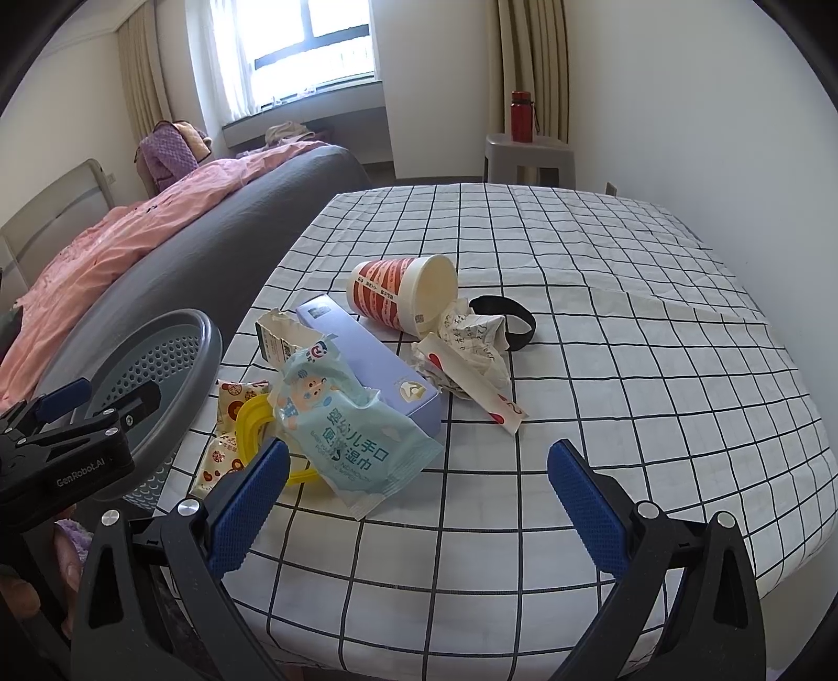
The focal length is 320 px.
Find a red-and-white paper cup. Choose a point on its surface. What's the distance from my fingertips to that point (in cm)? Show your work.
Where the fingertips would meet: pixel (422, 439), depth ~ 12.9 cm
Red-and-white paper cup: pixel (406, 294), depth ~ 23.5 cm
Forward = object depth - fingertip depth = 23.5 - 12.9 = 10.6 cm
Right of the fingertips ~ -1.1 cm
Down from the fingertips ~ -7.8 cm
Straight-line distance = sqrt(forward**2 + right**2 + down**2) = sqrt(10.6**2 + (-1.1)**2 + (-7.8)**2) = 13.2 cm
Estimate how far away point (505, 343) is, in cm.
22.3
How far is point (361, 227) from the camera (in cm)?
45.6
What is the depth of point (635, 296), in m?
0.284
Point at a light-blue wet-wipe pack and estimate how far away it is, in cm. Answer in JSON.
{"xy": [365, 448], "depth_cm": 15.9}
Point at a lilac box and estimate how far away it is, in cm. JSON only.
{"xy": [379, 370], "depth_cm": 20.2}
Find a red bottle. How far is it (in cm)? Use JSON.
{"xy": [522, 105], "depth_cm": 76.2}
